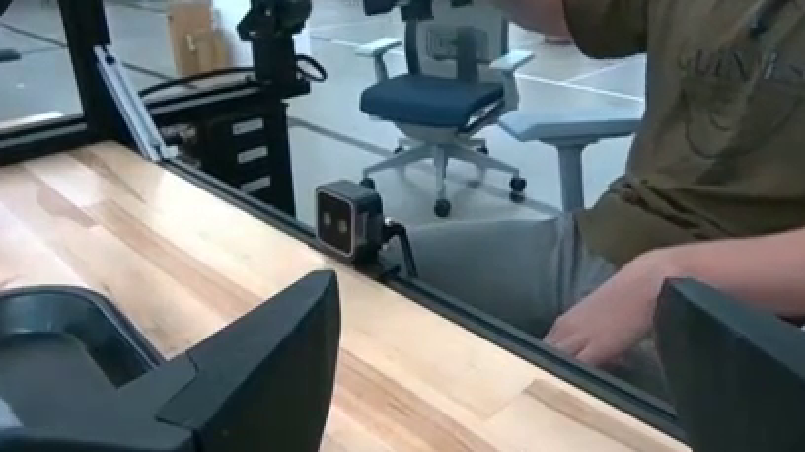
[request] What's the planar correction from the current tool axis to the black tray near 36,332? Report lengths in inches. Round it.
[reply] Left 10 in, down 6 in
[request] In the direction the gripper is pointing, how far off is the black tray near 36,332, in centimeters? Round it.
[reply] ~24 cm
